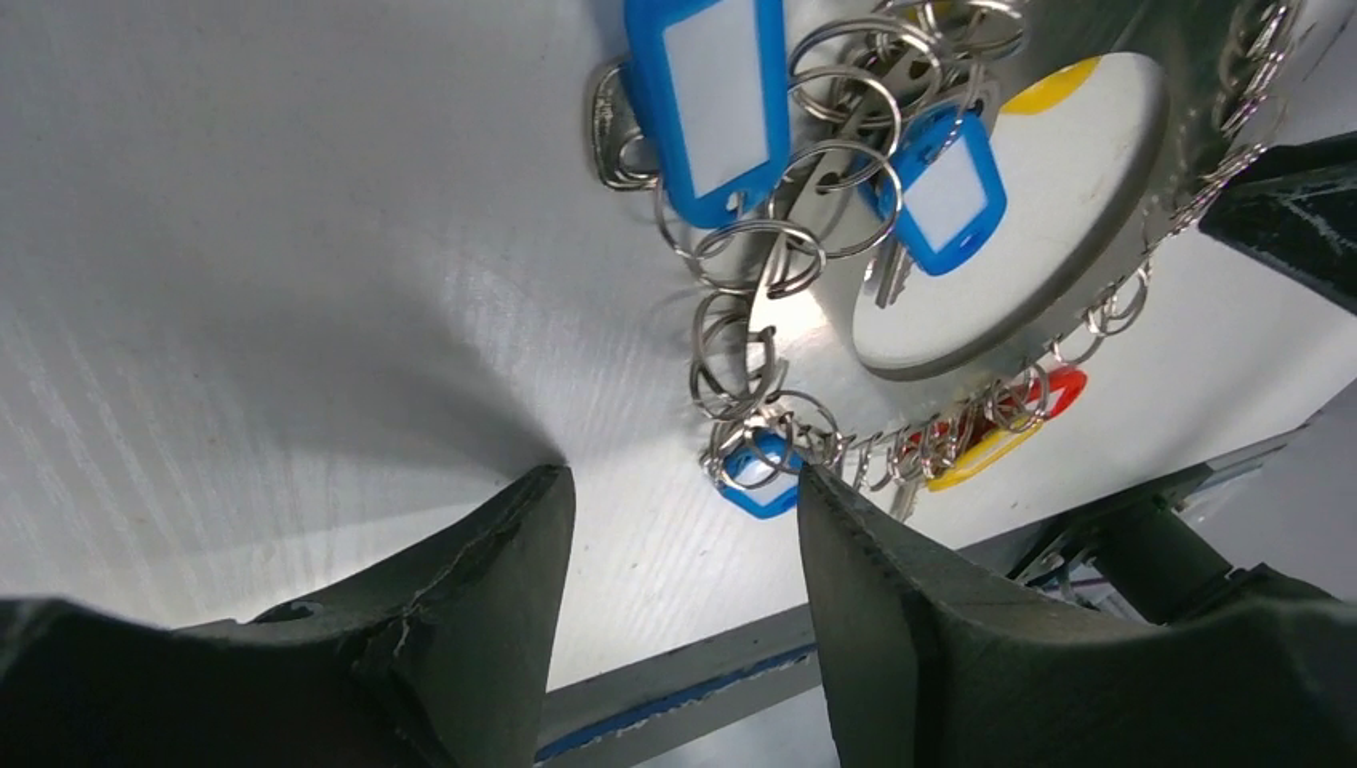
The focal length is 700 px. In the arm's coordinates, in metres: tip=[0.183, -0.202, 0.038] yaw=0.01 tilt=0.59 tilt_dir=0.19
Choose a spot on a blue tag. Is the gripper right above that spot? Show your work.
Blue tag: pixel (752, 480)
Where the gripper would land: (634, 416)
Error right in the image ~ 0.031 m
Error up in the image ~ -0.035 m
Image right, in the arm's axes = (cos(yaw), sin(yaw)) = (cos(0.01), sin(0.01)) = (1.000, 0.010)
Image up, in the arm's axes = (-sin(yaw), cos(yaw)) = (-0.010, 1.000)
Move = error right * image right + error up * image up = 0.031 * (1.000, 0.010) + (-0.035) * (-0.010, 1.000) = (0.031, -0.035) m
Target = tip + move = (0.183, -0.202) + (0.031, -0.035) = (0.214, -0.237) m
Distance to move = sqrt(0.031**2 + (-0.035)**2) = 0.047 m
Lined up (within 0.02 m)? 0.047 >= 0.02, so no
